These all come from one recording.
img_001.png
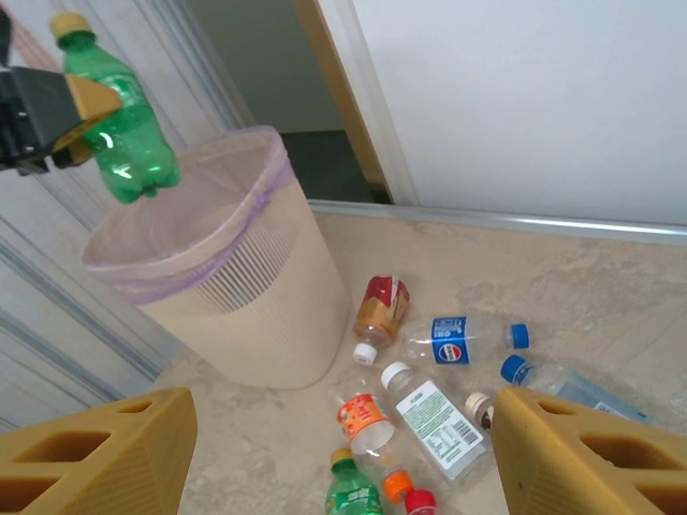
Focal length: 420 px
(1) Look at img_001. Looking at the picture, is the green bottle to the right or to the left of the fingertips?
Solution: Left
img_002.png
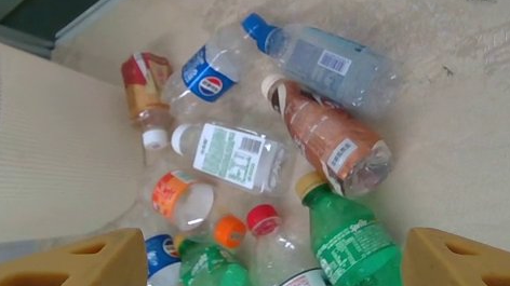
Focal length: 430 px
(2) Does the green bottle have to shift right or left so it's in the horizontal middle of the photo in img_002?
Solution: Left
